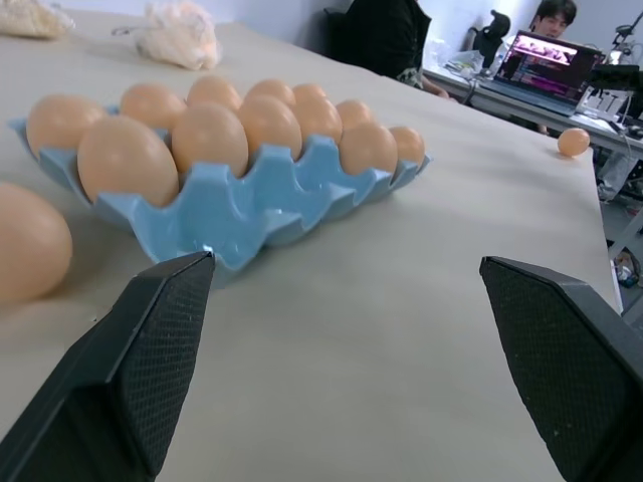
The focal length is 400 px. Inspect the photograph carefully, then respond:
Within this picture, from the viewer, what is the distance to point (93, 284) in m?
0.16

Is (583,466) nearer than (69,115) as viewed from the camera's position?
Yes

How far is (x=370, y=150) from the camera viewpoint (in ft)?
0.85

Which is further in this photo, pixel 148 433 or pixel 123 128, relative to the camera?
pixel 123 128

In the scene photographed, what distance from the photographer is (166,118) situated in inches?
8.53

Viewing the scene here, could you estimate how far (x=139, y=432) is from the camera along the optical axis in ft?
0.20

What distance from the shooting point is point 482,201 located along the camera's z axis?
0.35 meters

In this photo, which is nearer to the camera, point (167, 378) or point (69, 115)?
point (167, 378)

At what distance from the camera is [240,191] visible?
202 millimetres

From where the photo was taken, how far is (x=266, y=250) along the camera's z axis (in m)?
0.21

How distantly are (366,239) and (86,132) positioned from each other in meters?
0.16

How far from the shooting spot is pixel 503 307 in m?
0.09

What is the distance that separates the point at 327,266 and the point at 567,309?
0.15 meters

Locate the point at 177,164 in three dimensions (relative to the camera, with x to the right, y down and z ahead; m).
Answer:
(-0.071, -0.040, 0.202)

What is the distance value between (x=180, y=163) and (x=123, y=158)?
36 mm

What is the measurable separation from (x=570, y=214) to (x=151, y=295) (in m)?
0.41

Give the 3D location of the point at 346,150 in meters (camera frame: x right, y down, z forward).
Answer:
(0.019, -0.061, 0.263)

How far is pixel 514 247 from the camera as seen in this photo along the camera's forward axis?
28.5 cm

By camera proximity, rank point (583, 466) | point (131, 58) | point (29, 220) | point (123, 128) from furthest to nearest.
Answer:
point (131, 58) > point (123, 128) > point (29, 220) > point (583, 466)

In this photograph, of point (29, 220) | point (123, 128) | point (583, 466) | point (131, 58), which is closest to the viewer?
point (583, 466)

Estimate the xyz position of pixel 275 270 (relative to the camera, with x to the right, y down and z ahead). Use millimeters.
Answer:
(-21, 14, 198)

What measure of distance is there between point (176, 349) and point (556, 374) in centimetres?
7.2

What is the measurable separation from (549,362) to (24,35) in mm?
600
